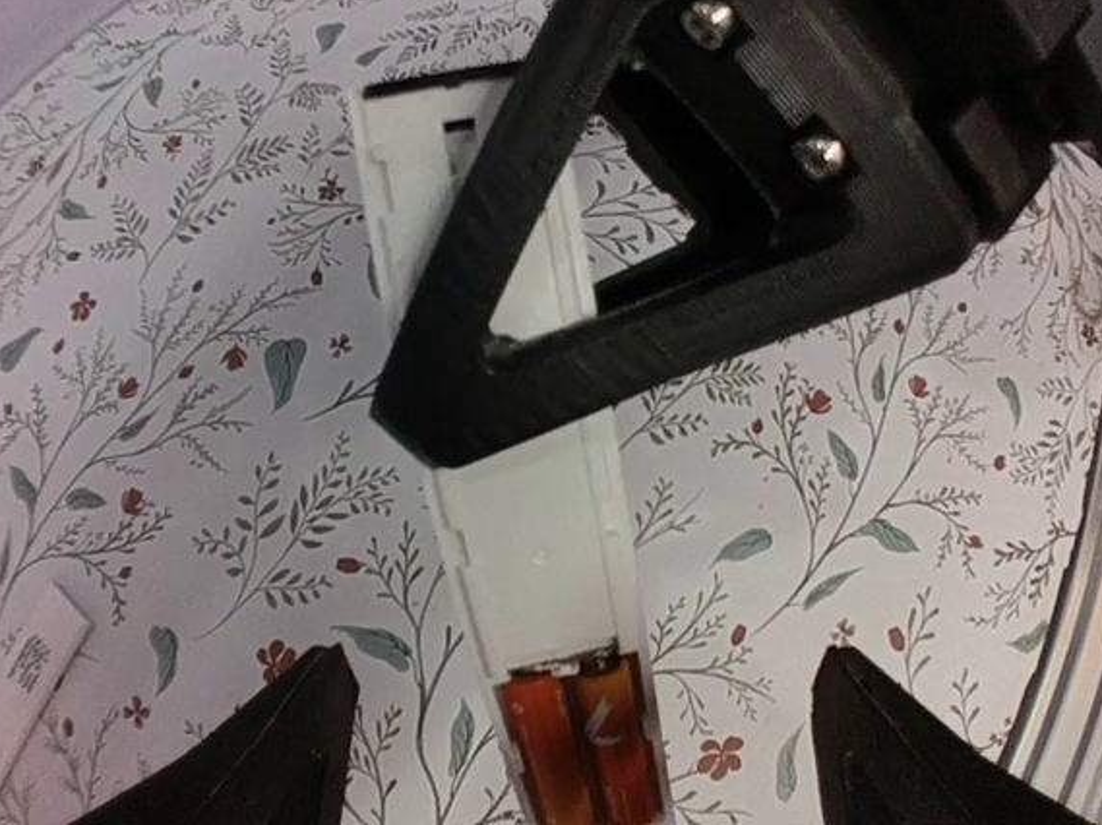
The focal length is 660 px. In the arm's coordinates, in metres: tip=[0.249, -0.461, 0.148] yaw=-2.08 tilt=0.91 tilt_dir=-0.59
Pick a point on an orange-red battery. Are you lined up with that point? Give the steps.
Orange-red battery: pixel (607, 688)
Where the gripper would land if lowered straight down: (579, 690)
Error right in the picture ≈ 0.004 m
Error up in the picture ≈ 0.000 m
Picture right, in the arm's axes = (cos(yaw), sin(yaw)) = (cos(-2.08), sin(-2.08)) = (-0.487, -0.873)
Picture up, in the arm's axes = (-sin(yaw), cos(yaw)) = (0.873, -0.487)
Move = error right × picture right + error up × picture up = 0.004 × (-0.487, -0.873) + 0.000 × (0.873, -0.487) = (-0.002, -0.003) m
Target = tip + move = (0.249, -0.461) + (-0.002, -0.003) = (0.247, -0.464) m
Length of the move = √((-0.002)² + (-0.003)²) = 0.004 m
Lined up (within 0.02 m)? 0.004 < 0.02, so yes
